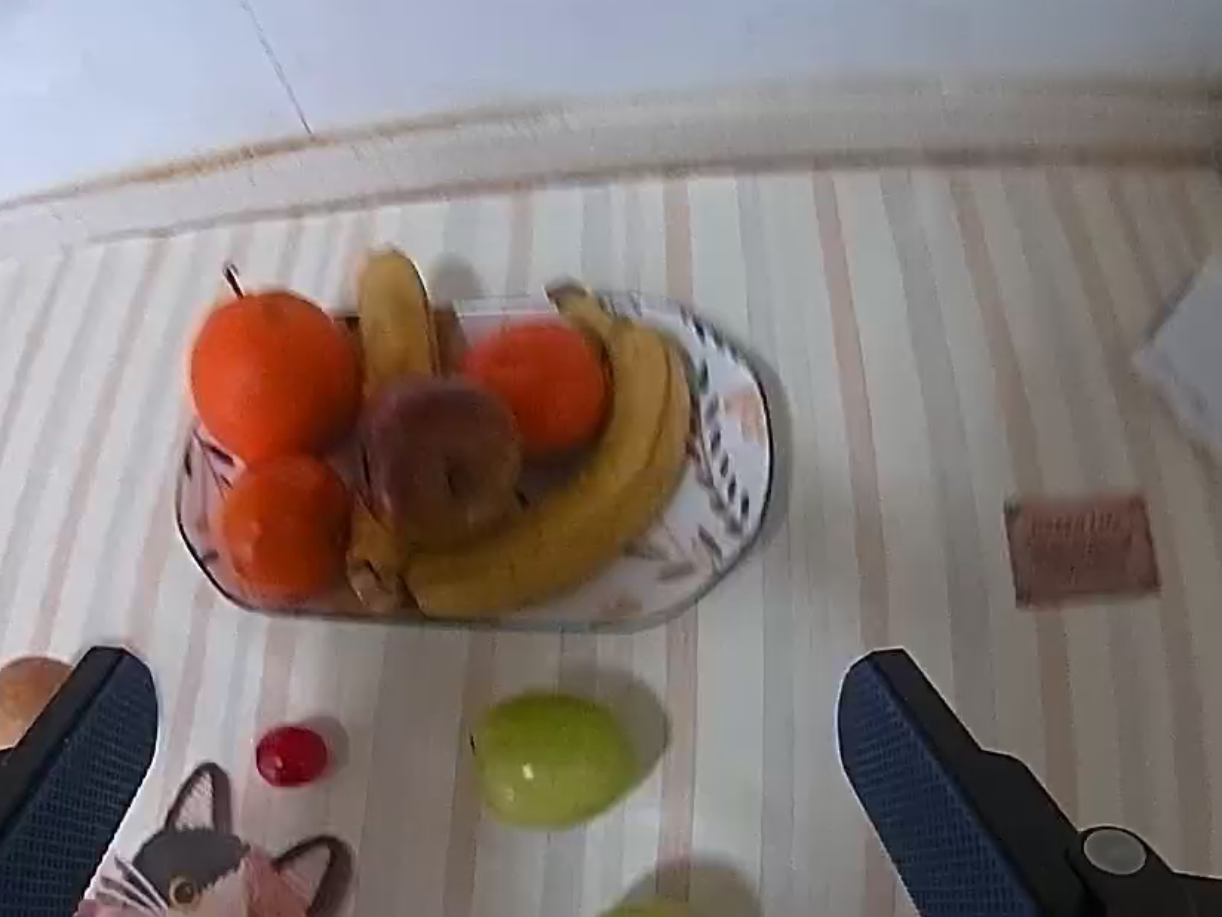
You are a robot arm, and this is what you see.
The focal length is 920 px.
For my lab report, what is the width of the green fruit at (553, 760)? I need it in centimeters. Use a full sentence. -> The real width of the green fruit at (553, 760) is roughly 5.6 cm.
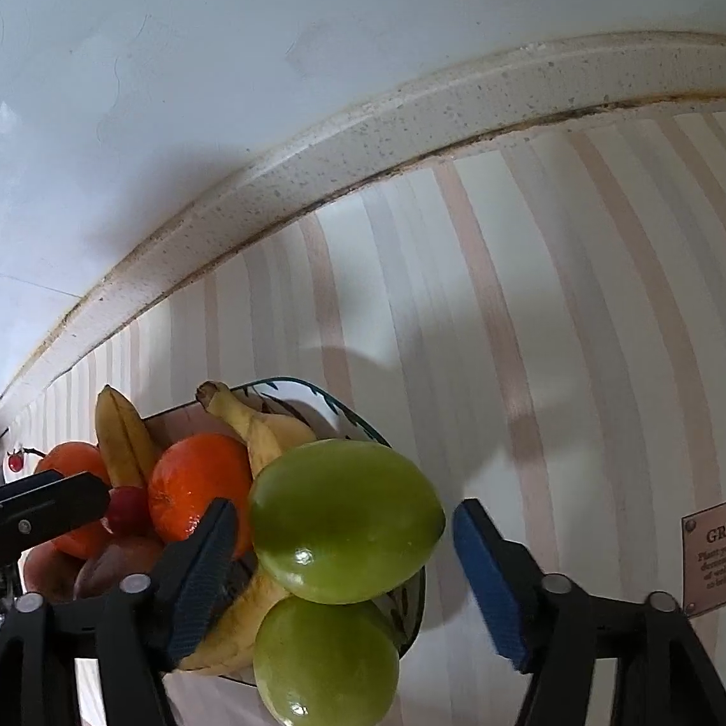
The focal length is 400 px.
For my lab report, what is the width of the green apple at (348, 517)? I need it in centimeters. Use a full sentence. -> The real width of the green apple at (348, 517) is roughly 5.6 cm.
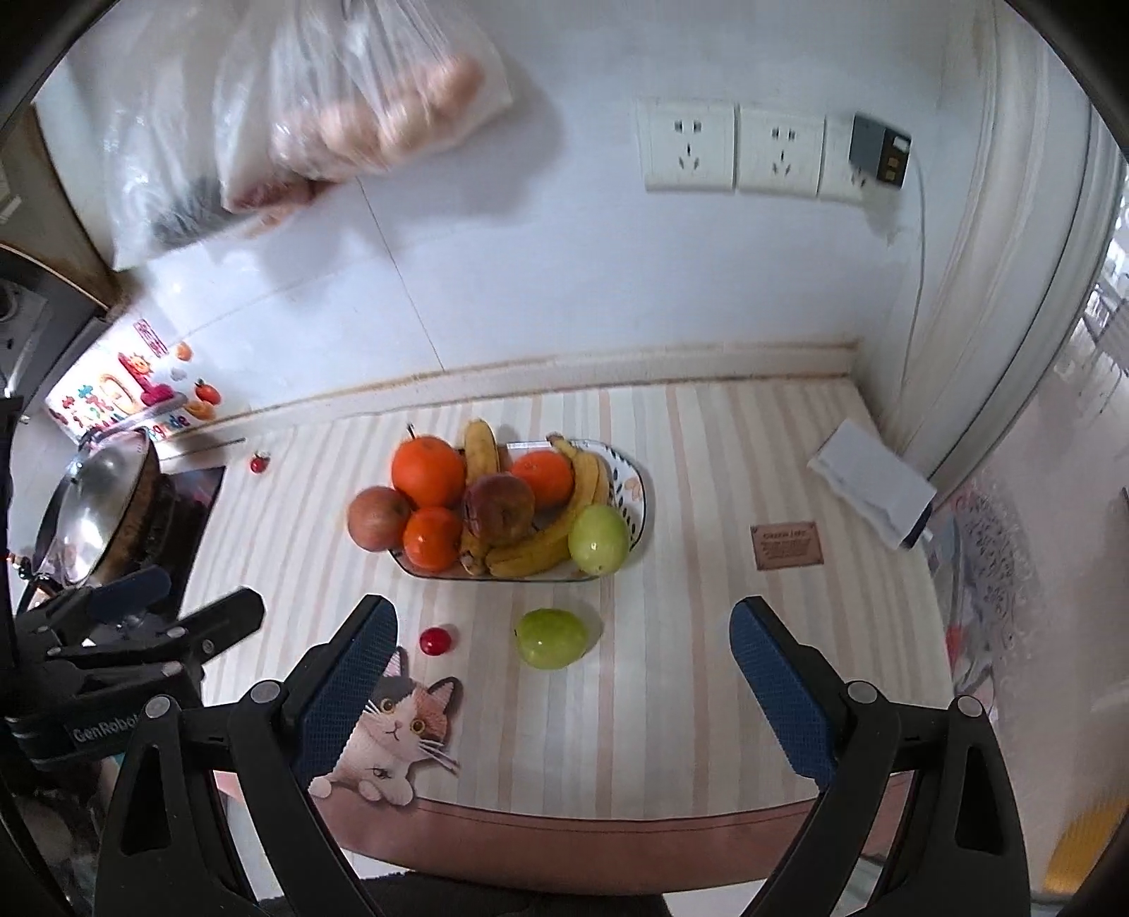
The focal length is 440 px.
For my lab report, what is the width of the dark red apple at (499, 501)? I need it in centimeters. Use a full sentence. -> The real width of the dark red apple at (499, 501) is roughly 6.0 cm.
